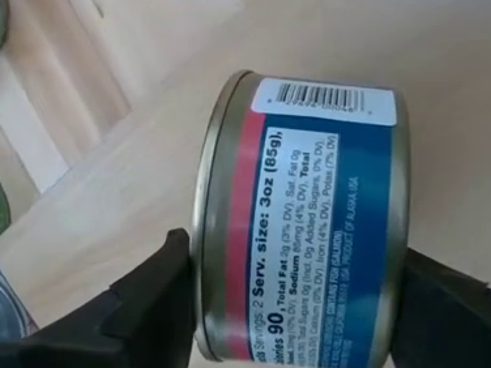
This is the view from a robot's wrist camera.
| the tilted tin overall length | 7 centimeters |
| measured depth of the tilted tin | 8 centimeters |
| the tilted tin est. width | 4 centimeters |
